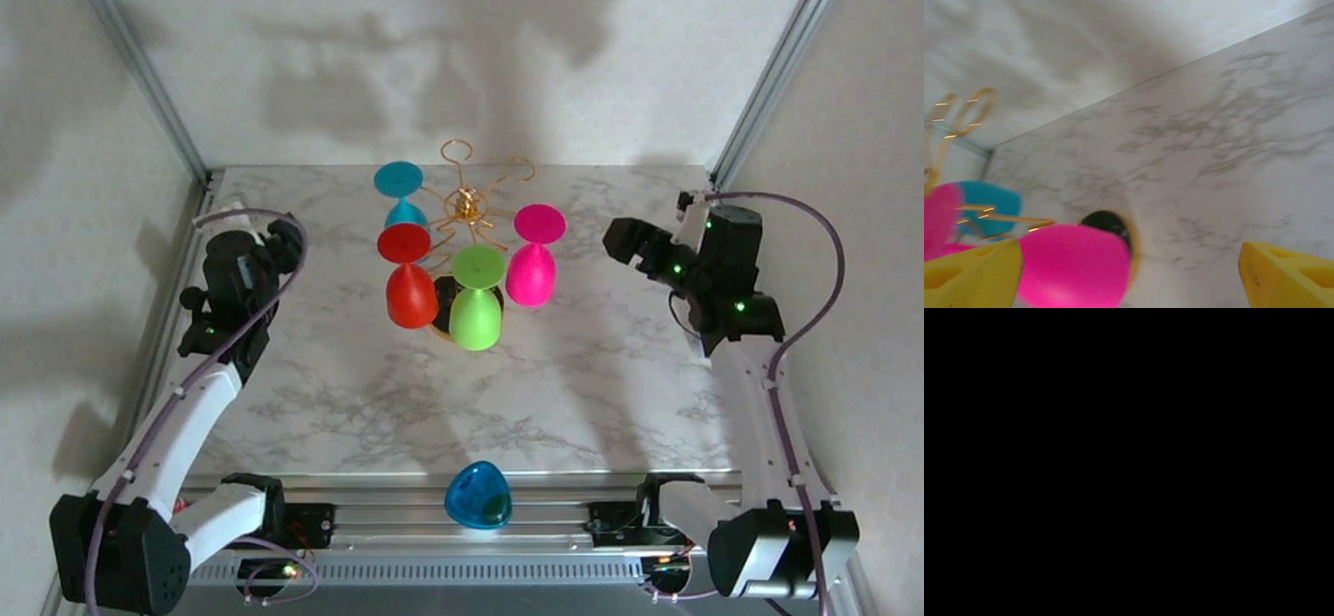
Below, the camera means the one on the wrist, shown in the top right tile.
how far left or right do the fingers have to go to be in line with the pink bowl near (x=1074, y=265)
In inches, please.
Around 1.8 in to the left.

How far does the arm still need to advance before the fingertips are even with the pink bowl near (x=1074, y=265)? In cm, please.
7.7 cm more.

